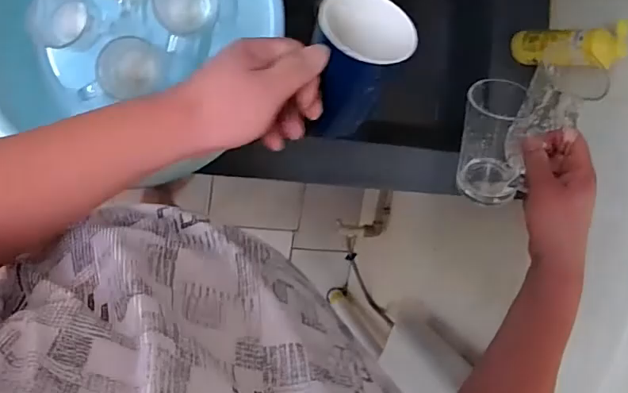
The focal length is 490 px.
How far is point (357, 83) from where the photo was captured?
1.365 feet

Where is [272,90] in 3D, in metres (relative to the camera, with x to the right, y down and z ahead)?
(-0.029, -0.076, 0.343)

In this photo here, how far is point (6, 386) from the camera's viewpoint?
6.56 inches

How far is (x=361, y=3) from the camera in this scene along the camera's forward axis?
394mm

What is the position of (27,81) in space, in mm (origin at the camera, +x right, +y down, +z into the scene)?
(-356, -143, 524)

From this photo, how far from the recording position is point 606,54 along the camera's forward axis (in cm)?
58.8

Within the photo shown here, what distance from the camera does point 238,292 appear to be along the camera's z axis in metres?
0.351

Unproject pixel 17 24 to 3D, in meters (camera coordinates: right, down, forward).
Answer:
(-0.353, -0.207, 0.484)

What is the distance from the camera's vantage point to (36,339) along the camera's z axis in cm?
21.2

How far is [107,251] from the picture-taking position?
12.54 inches

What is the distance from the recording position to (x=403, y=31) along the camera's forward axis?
0.393 m

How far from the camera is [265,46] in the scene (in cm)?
35.4
